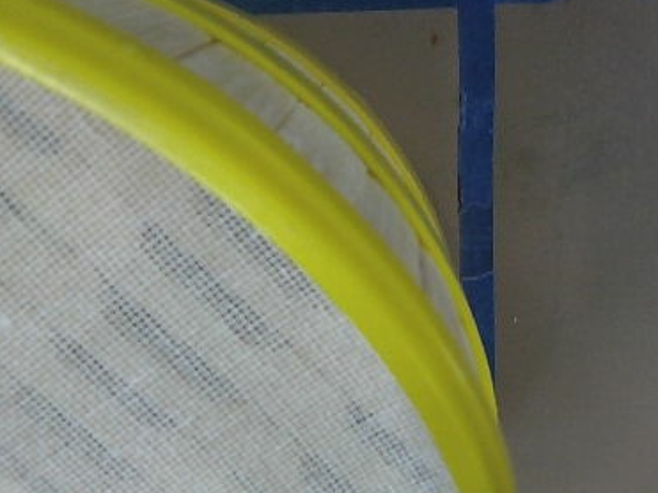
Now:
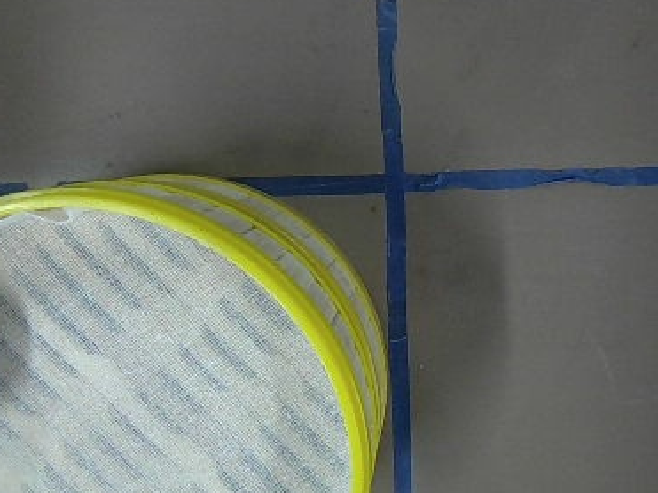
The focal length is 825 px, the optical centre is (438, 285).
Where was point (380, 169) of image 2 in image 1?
out of view
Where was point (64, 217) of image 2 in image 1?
out of view
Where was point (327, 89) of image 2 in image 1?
out of view
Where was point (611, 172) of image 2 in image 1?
out of view
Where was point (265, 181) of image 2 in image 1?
out of view
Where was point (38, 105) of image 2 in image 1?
out of view
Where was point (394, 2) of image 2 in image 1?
out of view
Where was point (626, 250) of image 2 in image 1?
out of view
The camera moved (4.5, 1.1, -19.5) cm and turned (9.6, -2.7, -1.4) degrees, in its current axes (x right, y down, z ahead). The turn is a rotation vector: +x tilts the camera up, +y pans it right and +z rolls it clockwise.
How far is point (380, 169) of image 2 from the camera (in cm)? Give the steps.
Same point in image 1: out of view, so can't triangulate
Estimated depth ≈ 42.4 cm
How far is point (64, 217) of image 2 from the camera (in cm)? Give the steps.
Same point in image 1: out of view, so can't triangulate
Estimated depth ≈ 33.1 cm
